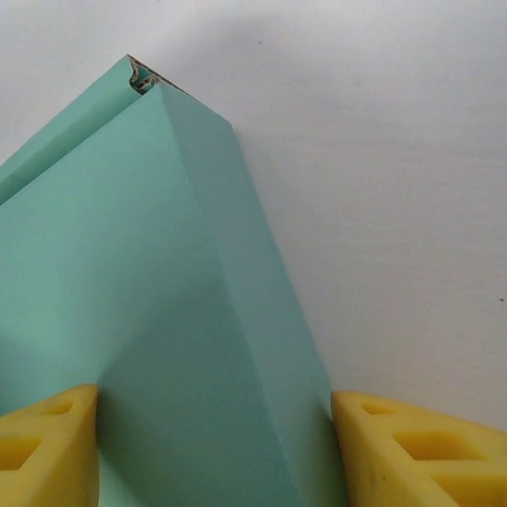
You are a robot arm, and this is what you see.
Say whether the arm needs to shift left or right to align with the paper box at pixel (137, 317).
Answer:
Left.
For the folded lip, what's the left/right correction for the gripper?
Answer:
4.9 cm left.
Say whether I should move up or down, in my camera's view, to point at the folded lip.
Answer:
Up.
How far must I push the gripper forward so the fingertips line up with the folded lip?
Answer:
3.2 cm.
